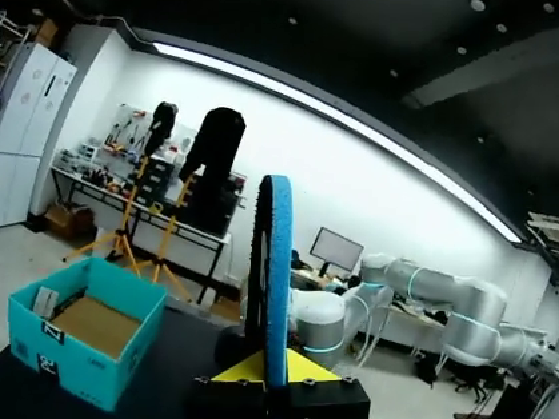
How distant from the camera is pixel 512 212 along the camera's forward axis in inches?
127.64

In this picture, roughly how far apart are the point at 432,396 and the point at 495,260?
2661mm

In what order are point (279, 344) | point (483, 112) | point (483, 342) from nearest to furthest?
point (279, 344)
point (483, 342)
point (483, 112)

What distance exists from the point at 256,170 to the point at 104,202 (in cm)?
201.7

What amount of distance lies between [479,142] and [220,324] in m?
3.857

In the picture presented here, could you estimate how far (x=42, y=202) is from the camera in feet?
8.254

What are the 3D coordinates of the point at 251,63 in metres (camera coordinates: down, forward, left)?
(-1.639, 2.840, 0.308)

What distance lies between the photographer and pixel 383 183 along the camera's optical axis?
3477 mm

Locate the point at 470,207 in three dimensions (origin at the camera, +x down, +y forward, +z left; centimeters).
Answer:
(-11.6, 364.0, -293.3)

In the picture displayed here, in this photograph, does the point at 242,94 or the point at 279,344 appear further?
the point at 242,94

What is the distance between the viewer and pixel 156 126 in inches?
95.84

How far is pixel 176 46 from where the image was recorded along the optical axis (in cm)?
262.6

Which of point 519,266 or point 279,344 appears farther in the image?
point 519,266

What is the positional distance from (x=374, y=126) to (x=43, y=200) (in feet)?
13.229

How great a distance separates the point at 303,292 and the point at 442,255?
12.677 ft

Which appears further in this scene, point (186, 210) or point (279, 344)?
point (186, 210)

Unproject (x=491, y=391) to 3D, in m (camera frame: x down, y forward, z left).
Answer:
(2.658, 2.705, -3.302)

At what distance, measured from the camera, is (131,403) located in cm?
44.5

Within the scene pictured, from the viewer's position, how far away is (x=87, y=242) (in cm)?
286.5

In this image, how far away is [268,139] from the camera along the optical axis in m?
3.319

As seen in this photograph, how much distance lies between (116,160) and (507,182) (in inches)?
212.24

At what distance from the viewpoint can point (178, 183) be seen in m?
2.938

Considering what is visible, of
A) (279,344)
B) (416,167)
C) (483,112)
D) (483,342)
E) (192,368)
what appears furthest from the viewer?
(416,167)
